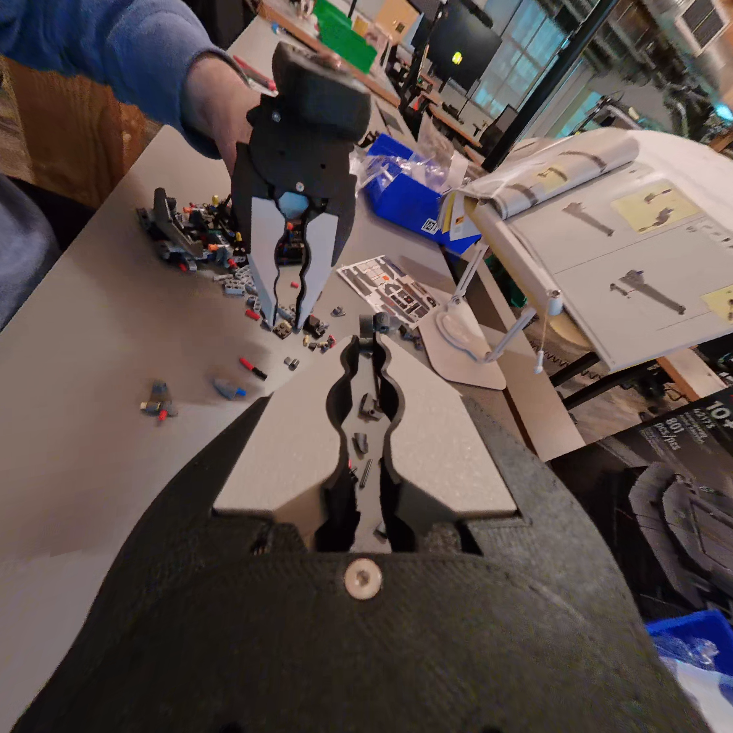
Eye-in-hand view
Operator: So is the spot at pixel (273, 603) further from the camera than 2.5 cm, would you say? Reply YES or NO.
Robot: YES
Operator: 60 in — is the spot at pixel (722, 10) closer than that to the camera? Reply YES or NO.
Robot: NO
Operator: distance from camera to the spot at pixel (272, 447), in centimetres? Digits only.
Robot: 7.7
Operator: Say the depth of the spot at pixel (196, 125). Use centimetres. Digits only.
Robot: 28.2
